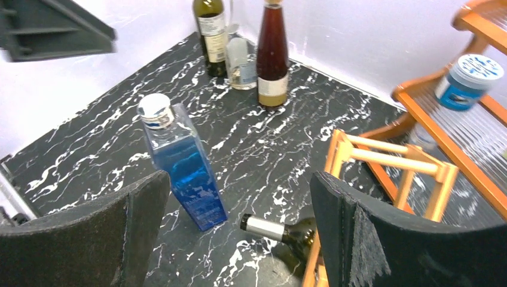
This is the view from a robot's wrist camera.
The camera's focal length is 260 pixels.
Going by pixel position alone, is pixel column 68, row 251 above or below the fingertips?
below
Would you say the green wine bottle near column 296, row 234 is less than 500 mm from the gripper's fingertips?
yes
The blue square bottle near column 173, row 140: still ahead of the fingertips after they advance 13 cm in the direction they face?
no
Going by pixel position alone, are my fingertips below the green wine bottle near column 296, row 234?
no
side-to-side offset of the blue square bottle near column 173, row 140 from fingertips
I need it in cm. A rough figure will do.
left 8 cm
